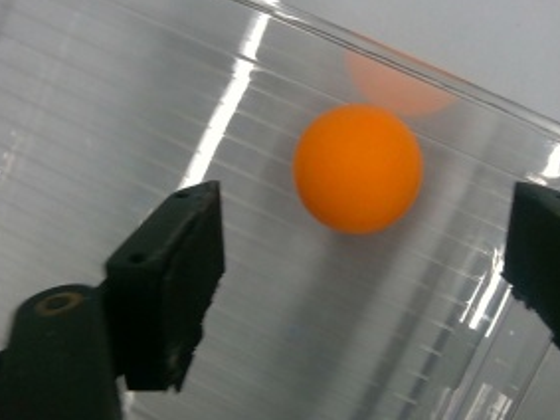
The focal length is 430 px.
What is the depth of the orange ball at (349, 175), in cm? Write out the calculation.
Real size: about 3.7 cm
Opposite edges: (312, 213), (401, 123)
Apparent size = sqrt((401 - 312)^2 + (213 - 123)^2) = 127 px
Distance from the camera = focal length * real size / apparent size = 430 * 3.7 / 127 = 12.5 cm
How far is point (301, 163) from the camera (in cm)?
12.8
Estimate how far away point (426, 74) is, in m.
0.160
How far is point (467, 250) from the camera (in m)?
0.160
